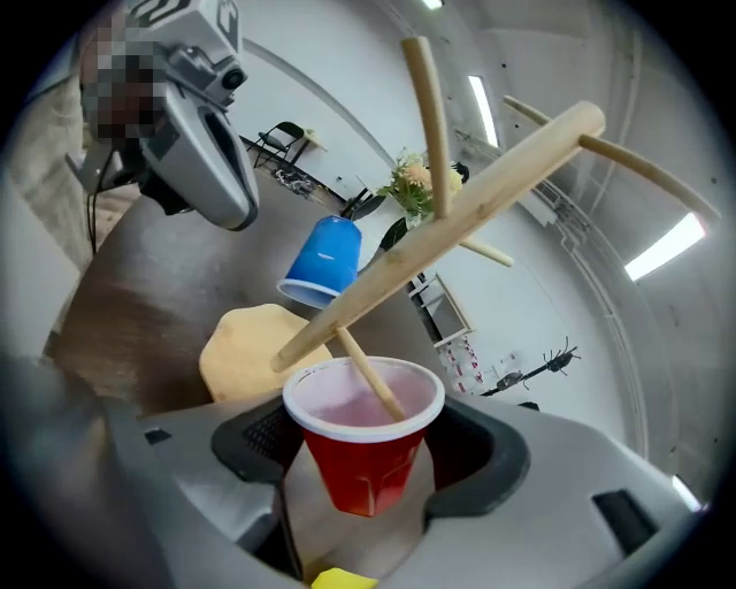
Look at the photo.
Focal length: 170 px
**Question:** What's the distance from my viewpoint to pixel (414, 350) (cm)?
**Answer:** 46.3

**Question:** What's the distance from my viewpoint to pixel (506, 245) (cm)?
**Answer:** 253.8

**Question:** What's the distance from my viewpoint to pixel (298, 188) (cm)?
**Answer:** 216.1

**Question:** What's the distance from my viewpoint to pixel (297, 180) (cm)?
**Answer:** 214.2

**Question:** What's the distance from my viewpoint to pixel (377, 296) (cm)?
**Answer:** 9.5

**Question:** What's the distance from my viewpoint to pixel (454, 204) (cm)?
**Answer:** 6.7

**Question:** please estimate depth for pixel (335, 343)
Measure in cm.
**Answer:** 26.9

